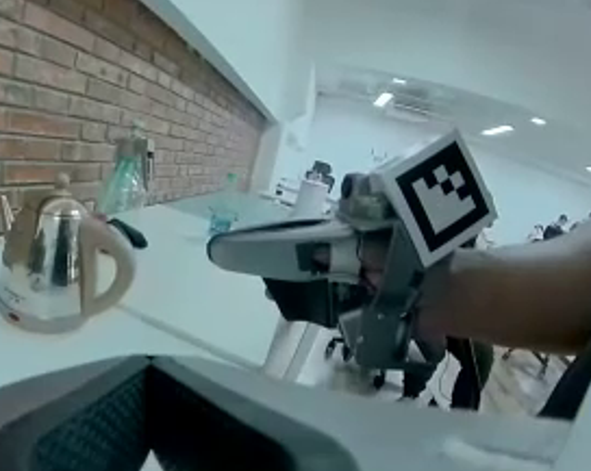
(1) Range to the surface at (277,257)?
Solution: 9.2 inches.
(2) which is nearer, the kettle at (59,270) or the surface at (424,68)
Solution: The kettle at (59,270).
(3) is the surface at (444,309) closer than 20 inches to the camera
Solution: Yep.
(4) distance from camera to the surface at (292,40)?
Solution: 114.0 inches.
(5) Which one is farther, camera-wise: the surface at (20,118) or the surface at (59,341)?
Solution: The surface at (20,118).
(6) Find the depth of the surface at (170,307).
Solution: 22.5 inches.
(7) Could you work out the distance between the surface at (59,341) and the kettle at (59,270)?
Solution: 4.2 inches.
